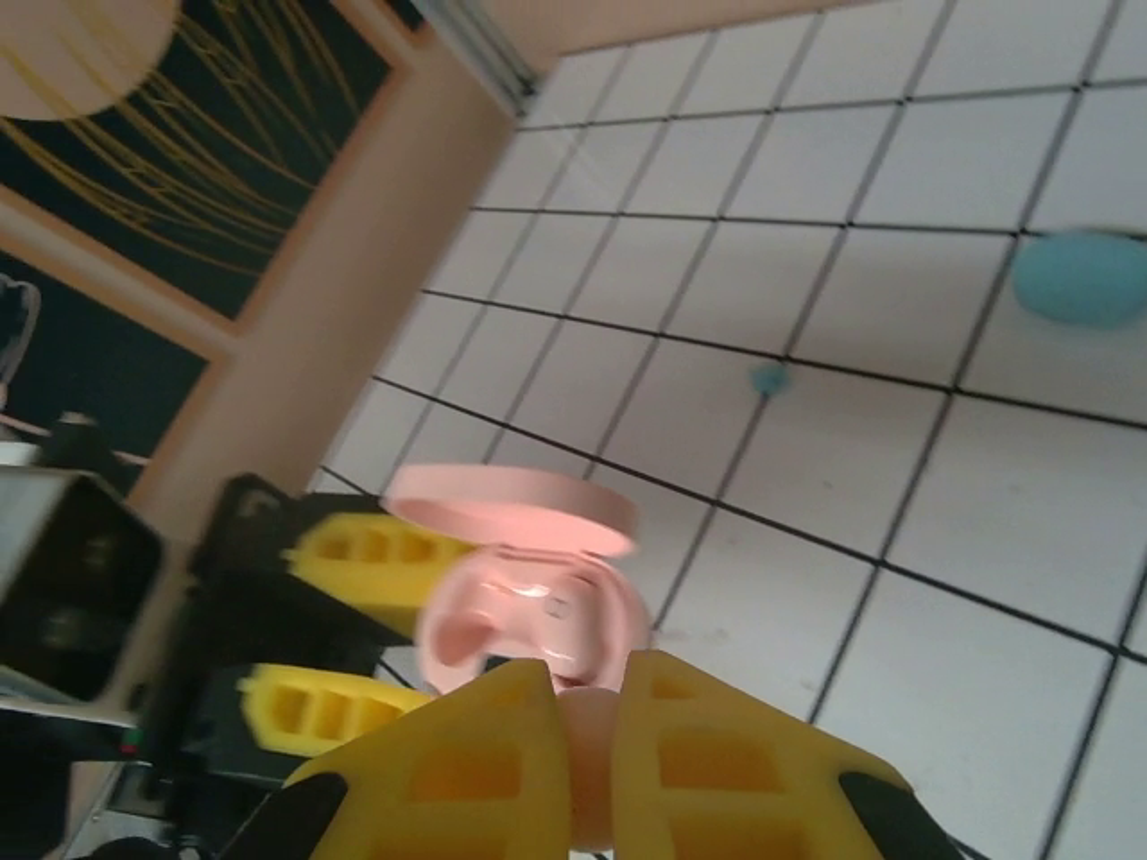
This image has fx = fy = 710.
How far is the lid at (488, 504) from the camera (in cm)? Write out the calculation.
True size: about 5.7 cm
Opposite edges: (386, 495), (634, 518)
Size in pixels = sqrt((634 - 386)^2 + (518 - 495)^2) = 249 px
Depth = focal length * true size / size in pixels = 710 * 5.7 / 249 = 16.3 cm
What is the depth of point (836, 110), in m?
0.499
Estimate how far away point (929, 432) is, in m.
0.368
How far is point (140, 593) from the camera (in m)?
0.184
